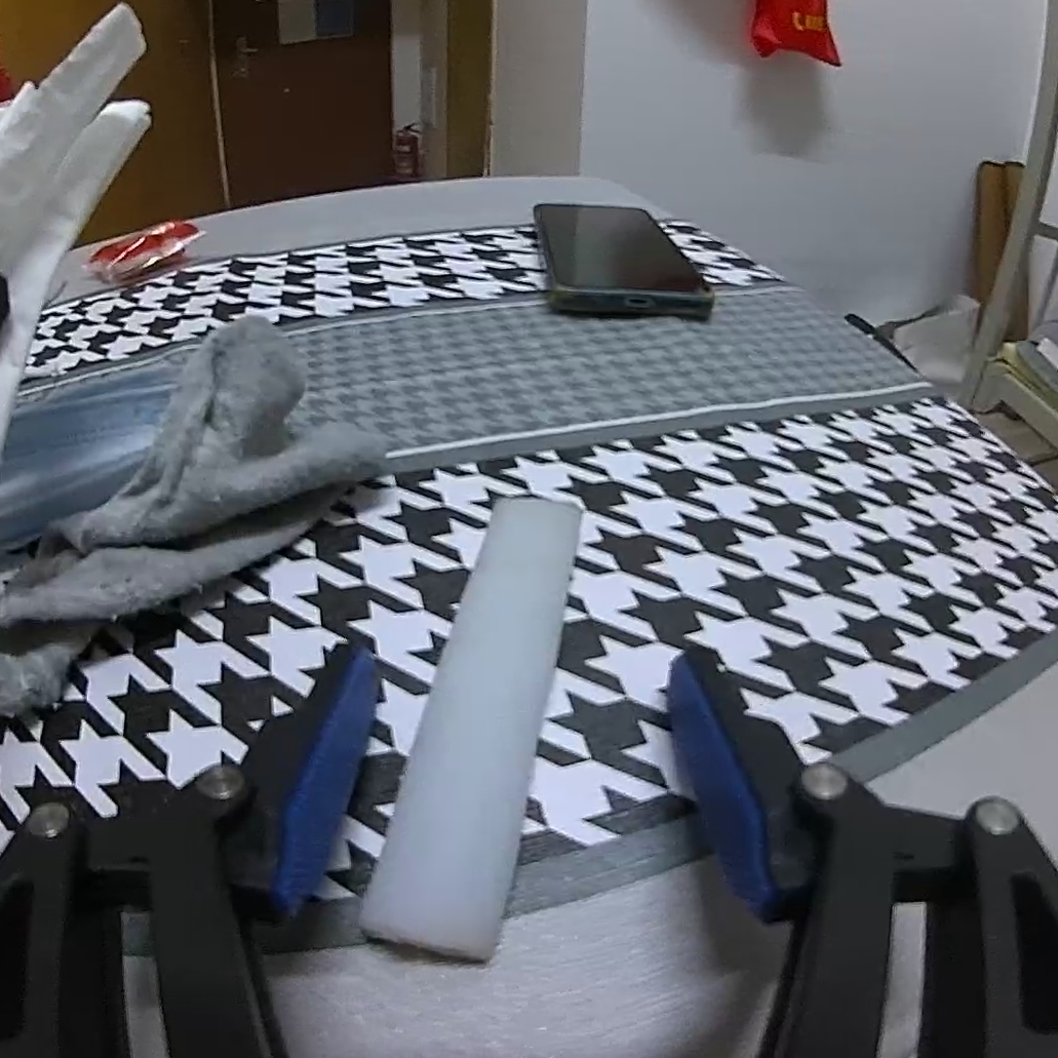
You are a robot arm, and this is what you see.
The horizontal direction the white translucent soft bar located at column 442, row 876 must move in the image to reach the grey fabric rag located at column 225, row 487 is left.
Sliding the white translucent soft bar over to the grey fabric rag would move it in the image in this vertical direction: up.
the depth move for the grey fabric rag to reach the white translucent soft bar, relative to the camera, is closer
